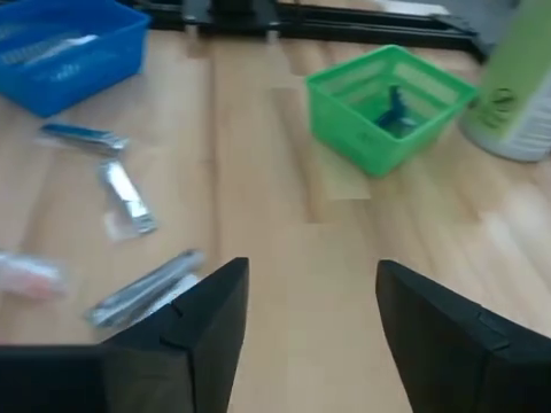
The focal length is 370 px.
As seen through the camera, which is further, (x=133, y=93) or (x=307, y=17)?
(x=307, y=17)

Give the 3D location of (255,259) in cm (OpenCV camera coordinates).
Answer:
(-1.5, 3.9, 27.4)

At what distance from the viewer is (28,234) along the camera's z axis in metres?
0.267

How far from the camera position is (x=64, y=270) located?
0.827 feet

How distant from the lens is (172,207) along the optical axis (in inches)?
11.76

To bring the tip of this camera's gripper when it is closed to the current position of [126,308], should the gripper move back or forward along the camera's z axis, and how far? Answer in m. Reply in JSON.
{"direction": "forward", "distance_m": 0.123}

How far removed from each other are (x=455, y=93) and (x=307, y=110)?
0.154m

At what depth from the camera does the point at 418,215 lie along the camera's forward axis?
1.061ft

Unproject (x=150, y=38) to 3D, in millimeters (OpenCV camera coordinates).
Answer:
(-159, -216, 480)

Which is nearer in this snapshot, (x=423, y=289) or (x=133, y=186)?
(x=423, y=289)

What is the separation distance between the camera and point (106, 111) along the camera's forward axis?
0.369m

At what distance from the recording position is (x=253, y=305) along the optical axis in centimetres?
25.0

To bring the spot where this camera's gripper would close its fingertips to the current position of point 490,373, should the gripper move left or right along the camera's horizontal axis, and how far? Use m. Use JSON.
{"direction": "right", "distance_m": 0.020}

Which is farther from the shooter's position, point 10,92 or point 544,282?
point 10,92

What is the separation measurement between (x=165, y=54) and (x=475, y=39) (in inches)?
17.91

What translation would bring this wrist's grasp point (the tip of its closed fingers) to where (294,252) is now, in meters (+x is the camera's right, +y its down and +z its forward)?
(0.001, 0.016, 0.173)

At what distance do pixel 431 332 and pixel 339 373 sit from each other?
172 mm

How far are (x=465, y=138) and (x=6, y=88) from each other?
466mm

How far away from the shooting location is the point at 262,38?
51.4cm

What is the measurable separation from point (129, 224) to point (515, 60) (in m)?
0.374

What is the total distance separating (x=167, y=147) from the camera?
1.131ft

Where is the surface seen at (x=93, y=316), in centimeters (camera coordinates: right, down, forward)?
(-10.8, 6.5, 22.2)

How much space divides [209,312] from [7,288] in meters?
0.233

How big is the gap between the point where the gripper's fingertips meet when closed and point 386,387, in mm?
156

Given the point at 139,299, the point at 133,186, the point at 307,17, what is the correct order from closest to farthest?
the point at 139,299 < the point at 133,186 < the point at 307,17

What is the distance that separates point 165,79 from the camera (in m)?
0.419

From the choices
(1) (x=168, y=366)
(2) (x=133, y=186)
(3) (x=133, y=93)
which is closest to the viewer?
(1) (x=168, y=366)
